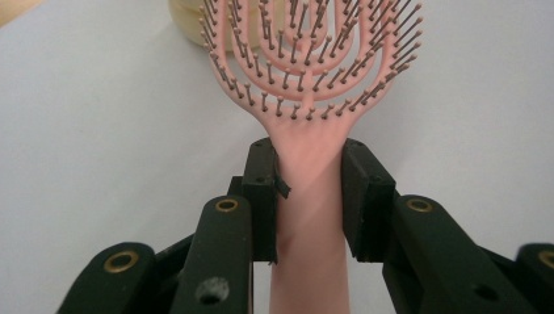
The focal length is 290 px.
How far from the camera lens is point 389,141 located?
0.595 feet

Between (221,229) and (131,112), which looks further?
(131,112)

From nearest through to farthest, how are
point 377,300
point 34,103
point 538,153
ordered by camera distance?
point 377,300, point 538,153, point 34,103

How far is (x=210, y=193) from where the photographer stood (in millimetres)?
172

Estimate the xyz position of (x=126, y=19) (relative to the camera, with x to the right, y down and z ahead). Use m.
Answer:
(-0.131, -0.121, 0.246)

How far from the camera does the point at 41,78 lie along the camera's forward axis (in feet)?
0.725

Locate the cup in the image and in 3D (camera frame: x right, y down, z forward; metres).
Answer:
[189,20], at (-0.063, -0.099, 0.205)

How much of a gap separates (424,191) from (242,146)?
114 mm

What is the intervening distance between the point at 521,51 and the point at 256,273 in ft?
0.793

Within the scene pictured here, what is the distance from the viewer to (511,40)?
0.697 feet

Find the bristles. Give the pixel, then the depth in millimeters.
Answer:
[314,59], 93 millimeters

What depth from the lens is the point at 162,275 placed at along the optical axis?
64 millimetres

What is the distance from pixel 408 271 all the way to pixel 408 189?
0.108 metres

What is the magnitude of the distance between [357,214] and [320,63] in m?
0.049

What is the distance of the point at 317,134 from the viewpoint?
98mm

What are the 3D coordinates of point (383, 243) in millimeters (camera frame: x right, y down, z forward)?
(31, 25, 82)

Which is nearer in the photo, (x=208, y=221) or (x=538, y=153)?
(x=208, y=221)

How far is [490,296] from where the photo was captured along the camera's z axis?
4.8cm

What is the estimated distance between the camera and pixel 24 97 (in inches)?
8.38

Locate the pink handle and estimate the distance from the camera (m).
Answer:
(307,197), 0.095 m
